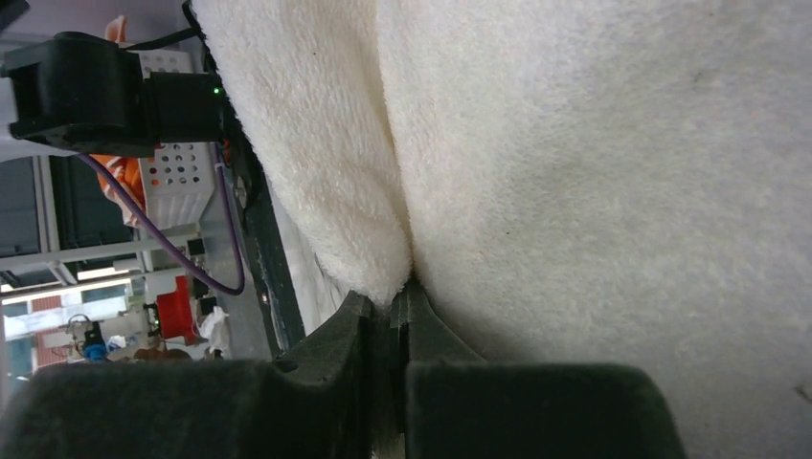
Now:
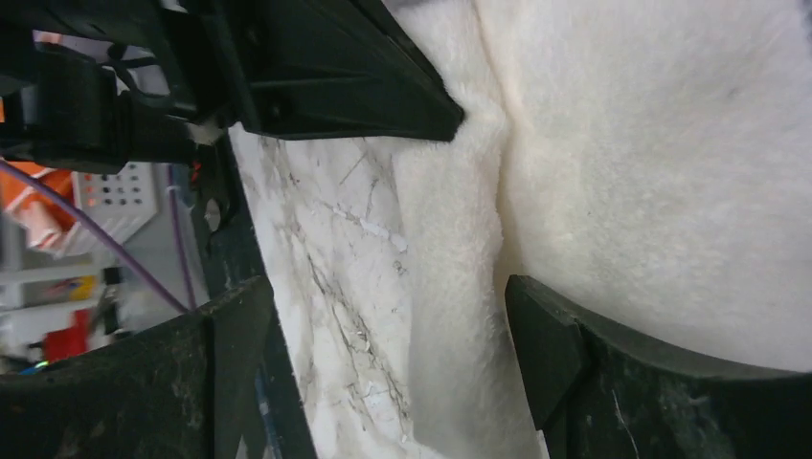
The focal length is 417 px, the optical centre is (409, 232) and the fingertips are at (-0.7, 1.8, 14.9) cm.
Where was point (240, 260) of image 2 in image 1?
[267, 238]
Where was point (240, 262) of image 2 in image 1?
[267, 240]
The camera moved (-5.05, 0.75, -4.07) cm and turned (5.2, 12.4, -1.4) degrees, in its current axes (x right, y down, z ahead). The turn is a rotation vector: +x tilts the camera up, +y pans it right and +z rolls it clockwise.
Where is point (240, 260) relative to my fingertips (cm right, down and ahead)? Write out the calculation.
In image 1: (267, 238)
Lens distortion: small
Corrected for the turn = (267, 238) rotated by (-5.2, -12.4, 1.4) degrees = (155, 274)
Disparity in x = 155 - 240 = -85 px
Pixels from centre = 155 - 409 = -254 px
Depth = (focal length * move right - pixels from centre * move ahead) / disparity = (417 * (-5.05) - (-254) * (-4.07)) / (-85) = (-2105.85 - 1033.78) / (-85) = -3139.63 / (-85) = 36.9 cm
Right of the camera = (x - centre x) * depth / focal length = (240 - 409) * 36.9 / 417 = -15.0 cm
Down from the camera = (y - centre y) * depth / focal length = (260 - 232) * 36.9 / 417 = 2.5 cm
Offset = (right, down, depth) - fingertips = (-15.0, 2.5, 36.9) - (-0.7, 1.8, 14.9) = (-14.3, 0.7, 22.0) cm
Between the fingers? no
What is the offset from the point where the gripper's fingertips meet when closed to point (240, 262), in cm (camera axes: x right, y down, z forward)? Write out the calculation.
In image 1: (267, 240)
Lens distortion: small
Corrected for the turn = (267, 240) rotated by (-5.2, -12.4, 1.4) degrees = (154, 276)
Disparity in x = 154 - 240 = -86 px
Pixels from centre = 154 - 409 = -255 px
Depth = (focal length * move right - pixels from centre * move ahead) / disparity = (417 * (-5.05) - (-255) * (-4.07)) / (-86) = (-2105.85 - 1037.85) / (-86) = -3143.7 / (-86) = 36.6 cm
Right of the camera = (x - centre x) * depth / focal length = (240 - 409) * 36.6 / 417 = -14.8 cm
Down from the camera = (y - centre y) * depth / focal length = (262 - 232) * 36.6 / 417 = 2.6 cm
Offset = (right, down, depth) - fingertips = (-14.8, 2.6, 36.6) - (-0.7, 1.8, 14.9) = (-14.1, 0.8, 21.7) cm
Between the fingers? no
